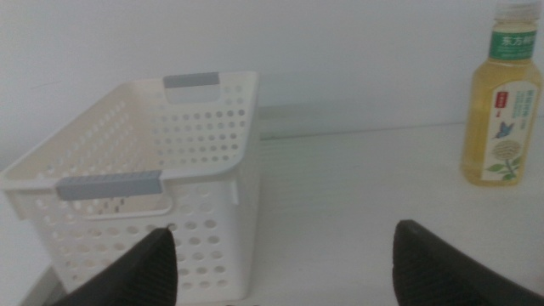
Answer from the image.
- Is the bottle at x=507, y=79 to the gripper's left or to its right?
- I'd say right.
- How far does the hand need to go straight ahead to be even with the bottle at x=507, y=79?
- 29.9 cm more.
